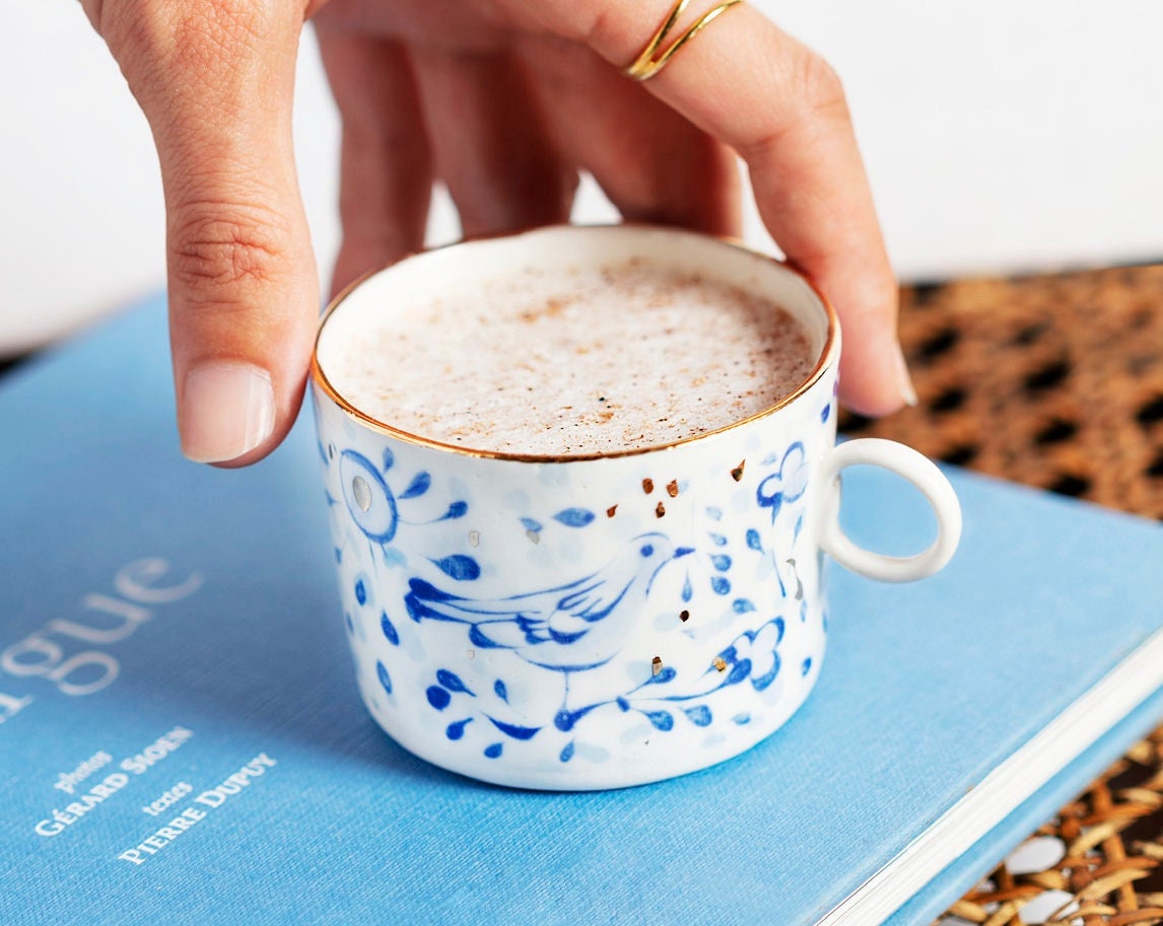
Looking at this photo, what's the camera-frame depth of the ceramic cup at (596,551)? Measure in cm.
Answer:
Somewhere near 30.9 centimeters.
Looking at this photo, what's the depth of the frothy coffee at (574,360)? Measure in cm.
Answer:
Somewhere near 35.0 centimeters.
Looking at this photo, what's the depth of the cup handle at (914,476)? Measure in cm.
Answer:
Somewhere near 32.4 centimeters.
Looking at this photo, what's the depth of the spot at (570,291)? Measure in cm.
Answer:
Somewhere near 37.6 centimeters.
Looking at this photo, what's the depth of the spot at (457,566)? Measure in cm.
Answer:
Somewhere near 31.3 centimeters.
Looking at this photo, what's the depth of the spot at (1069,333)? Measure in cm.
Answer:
Somewhere near 48.5 centimeters.
